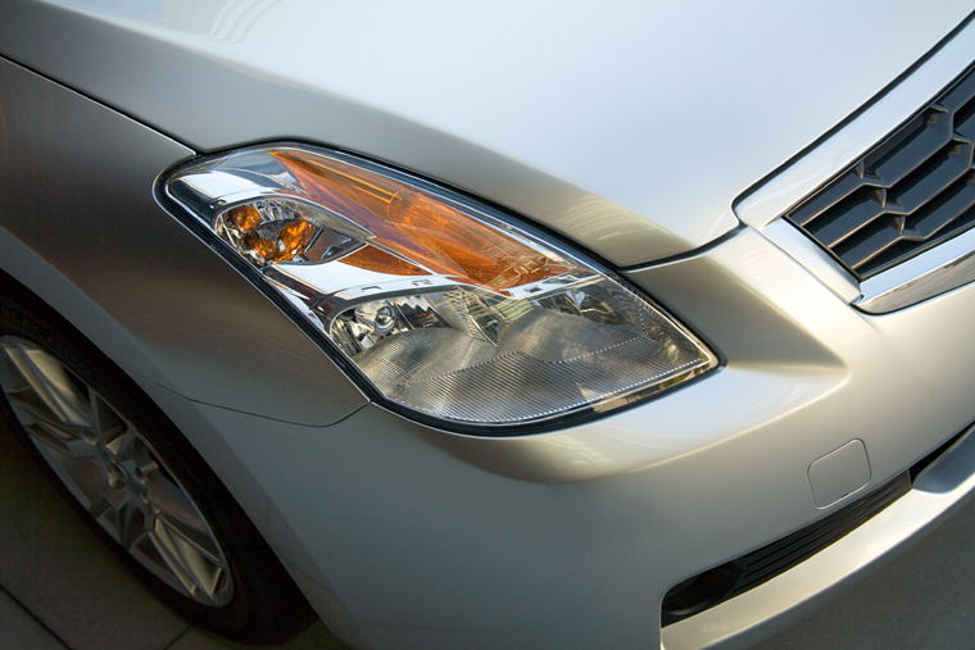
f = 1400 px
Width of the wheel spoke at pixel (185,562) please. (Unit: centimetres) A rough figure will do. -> 4 cm
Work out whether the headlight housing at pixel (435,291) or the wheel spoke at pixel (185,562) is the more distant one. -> The wheel spoke
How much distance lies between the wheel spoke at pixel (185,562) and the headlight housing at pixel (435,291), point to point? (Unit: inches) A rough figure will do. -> 27 in
